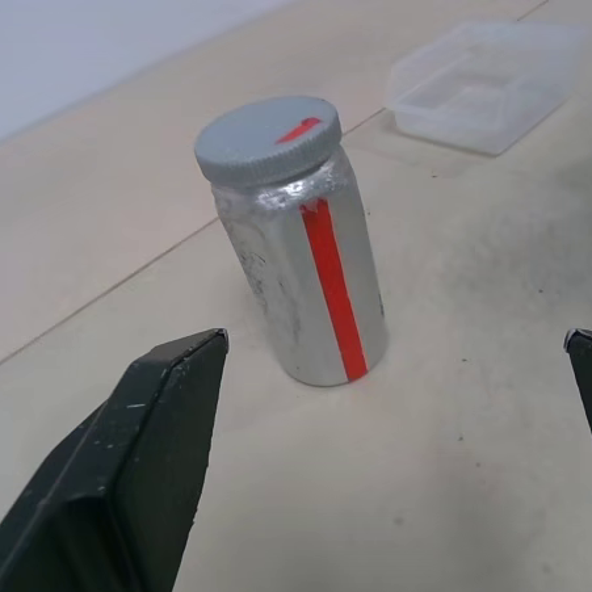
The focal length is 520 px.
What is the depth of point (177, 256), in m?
0.319
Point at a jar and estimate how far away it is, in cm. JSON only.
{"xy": [306, 276], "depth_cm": 18.3}
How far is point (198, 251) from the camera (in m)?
0.318
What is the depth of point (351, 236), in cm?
18.4
